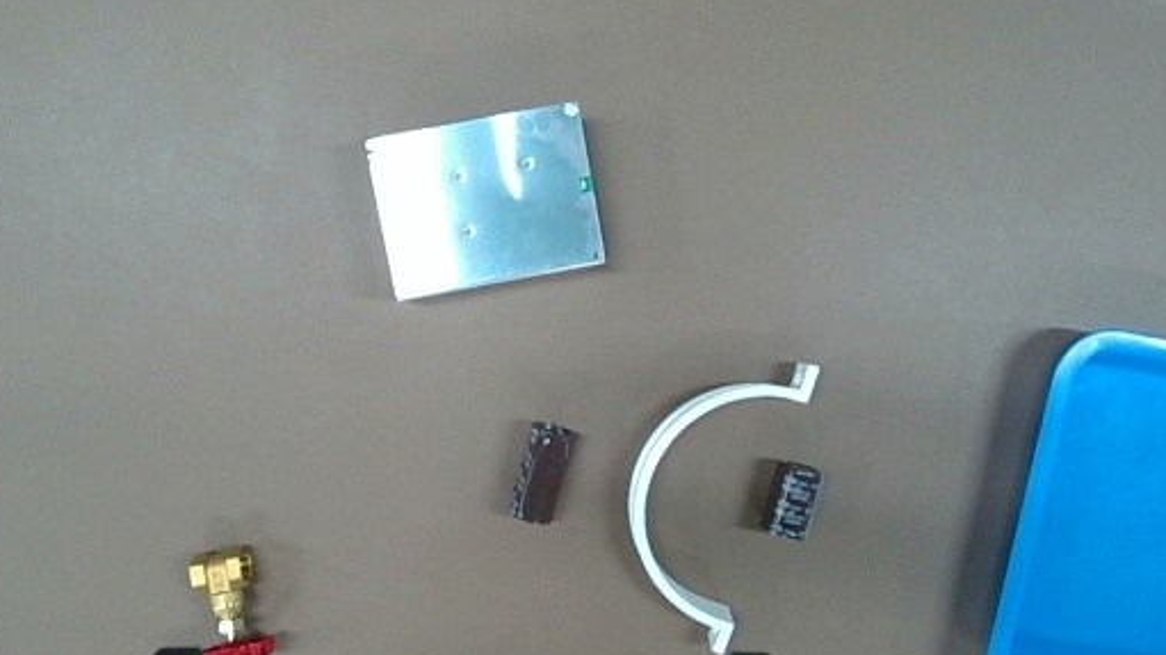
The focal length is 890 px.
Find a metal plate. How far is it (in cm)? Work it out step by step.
Location: (484, 201)
Opposite edges: (381, 220), (592, 181)
Apparent span = sqrt((592 - 381)^2 + (220 - 181)^2) = 215 px
True span: about 12.9 cm
Distance = focal length * true span / apparent span = 890 * 12.9 / 215 = 53.4 cm
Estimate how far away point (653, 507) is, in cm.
59.6
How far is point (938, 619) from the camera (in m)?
0.609
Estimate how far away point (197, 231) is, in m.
0.570
